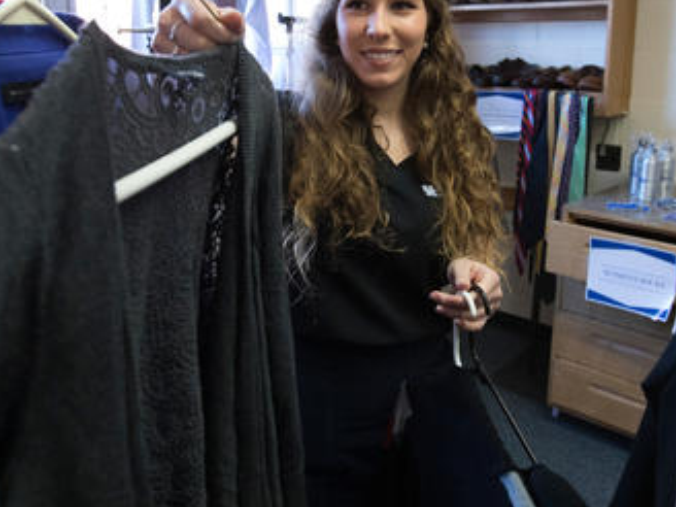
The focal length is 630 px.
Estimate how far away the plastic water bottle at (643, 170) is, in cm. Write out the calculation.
Edges: (646, 136), (639, 204)
Real span ≈ 28.1 cm
Span in pixels = √((646 − 639)² + (204 − 136)²) = 68 px
Distance = focal length × real span ÷ span in pixels = 630 × 28.1 ÷ 68 = 260.3 cm
